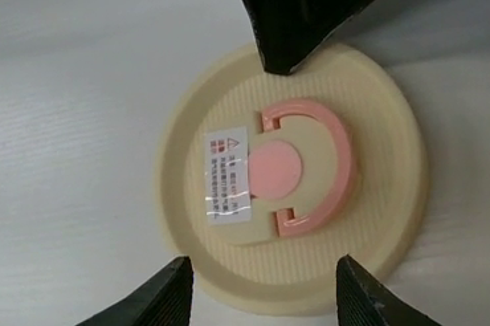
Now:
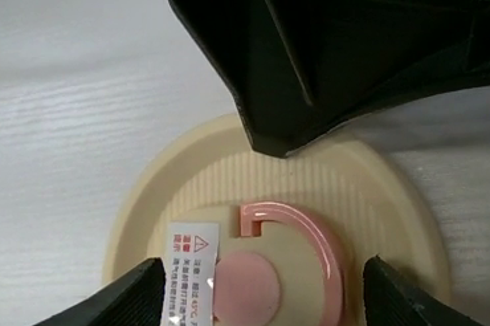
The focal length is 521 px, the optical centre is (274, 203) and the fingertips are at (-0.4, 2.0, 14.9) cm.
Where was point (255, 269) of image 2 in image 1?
[279, 152]
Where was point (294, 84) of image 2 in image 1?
[295, 5]
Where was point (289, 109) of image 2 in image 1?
[292, 28]
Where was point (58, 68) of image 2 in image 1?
[87, 37]
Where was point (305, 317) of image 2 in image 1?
[322, 180]
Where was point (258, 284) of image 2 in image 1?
[284, 162]
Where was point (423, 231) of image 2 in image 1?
[409, 114]
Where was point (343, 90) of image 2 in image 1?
[332, 3]
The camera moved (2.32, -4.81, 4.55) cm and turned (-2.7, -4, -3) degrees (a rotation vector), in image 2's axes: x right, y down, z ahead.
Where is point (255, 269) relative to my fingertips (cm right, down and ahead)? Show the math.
Match in image 1: (279, 152)
Lens distortion: small
Without the rotation = (279, 152) rotated by (2.7, 4, 3) degrees = (319, 128)
Parallax in y = 128 - 269 = -141 px
Pixels from centre = 128 - 203 = -75 px
Depth = (focal length * move down - pixels from centre * move ahead) / parallax = (521 * (-4.81) - (-75) * 4.55) / (-141) = (-2506.01 - (-341.25)) / (-141) = -2164.76 / (-141) = 15.4 cm
Right of the camera = (x - centre x) * depth / focal length = (255 - 274) * 15.4 / 521 = -0.6 cm
Down from the camera = (y - centre y) * depth / focal length = (269 - 203) * 15.4 / 521 = 2.0 cm
Offset = (right, down, depth) - fingertips = (-0.6, 2.0, 15.4) - (-0.4, 2.0, 14.9) = (-0.2, 0.0, 0.5) cm
Between the fingers? yes
